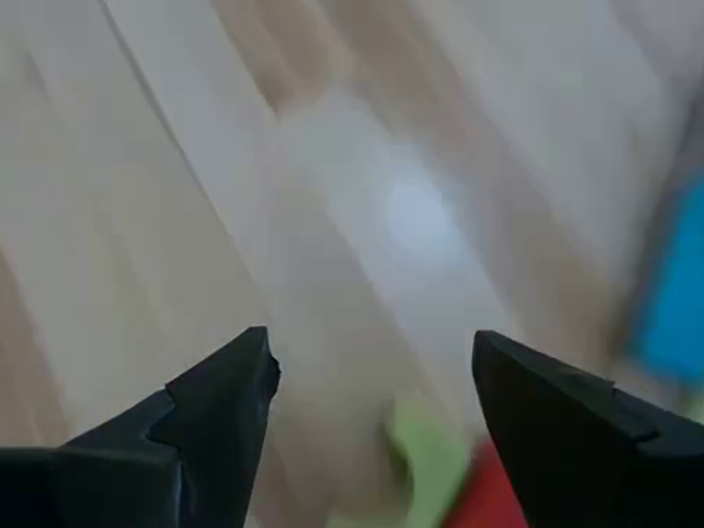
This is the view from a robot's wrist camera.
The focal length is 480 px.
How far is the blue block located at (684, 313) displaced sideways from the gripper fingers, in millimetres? right 116
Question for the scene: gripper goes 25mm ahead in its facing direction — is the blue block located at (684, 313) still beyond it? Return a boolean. True
